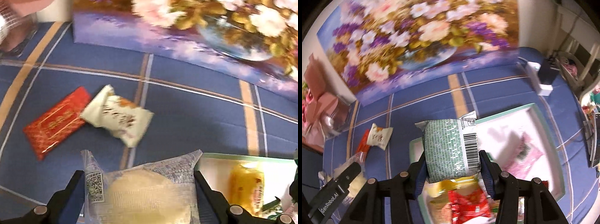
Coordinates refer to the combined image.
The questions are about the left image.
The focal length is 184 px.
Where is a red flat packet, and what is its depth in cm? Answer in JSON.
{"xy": [56, 126], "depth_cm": 24.4}
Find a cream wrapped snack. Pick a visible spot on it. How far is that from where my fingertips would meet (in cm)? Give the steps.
Where the fingertips would meet: at (136, 173), depth ~ 13.1 cm
Cream wrapped snack: at (117, 118), depth ~ 24.8 cm
Ahead = object depth - fingertip depth = 24.8 - 13.1 = 11.7 cm
Right of the fingertips ~ -2.5 cm
Down from the fingertips ~ -4.5 cm
Distance = sqrt(ahead**2 + right**2 + down**2) = sqrt(11.7**2 + (-2.5)**2 + (-4.5)**2) = 12.8 cm
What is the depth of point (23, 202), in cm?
20.1
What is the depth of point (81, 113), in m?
0.256
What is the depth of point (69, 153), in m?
0.240
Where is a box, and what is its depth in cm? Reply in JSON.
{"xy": [232, 158], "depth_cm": 23.0}
